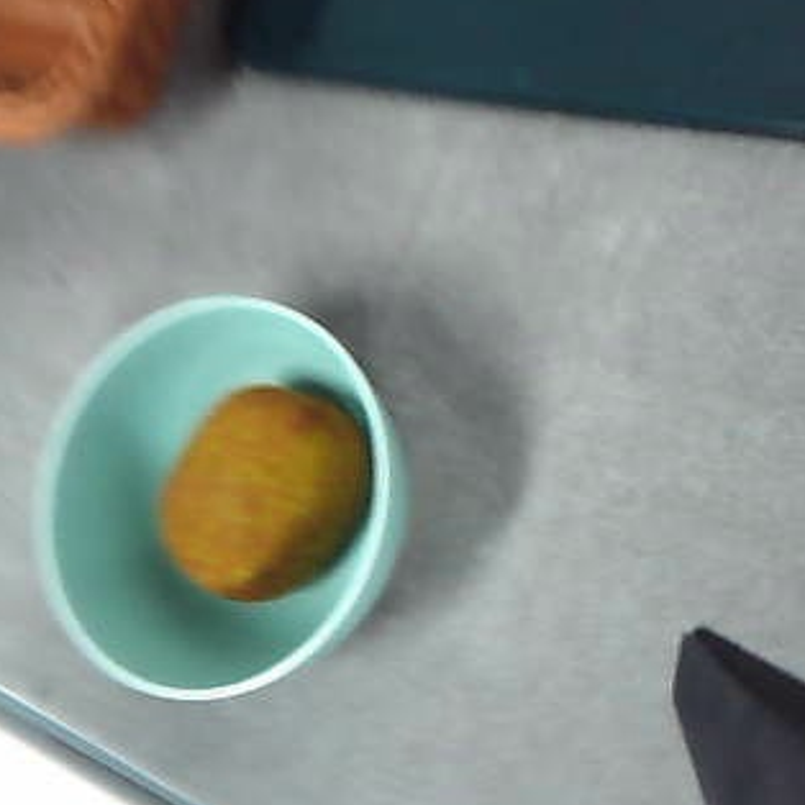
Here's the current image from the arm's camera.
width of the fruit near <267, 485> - 0.057 meters
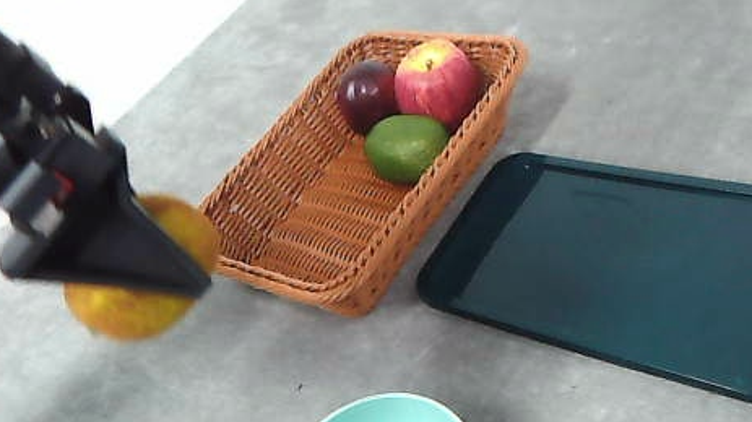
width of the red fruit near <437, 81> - 0.071 meters
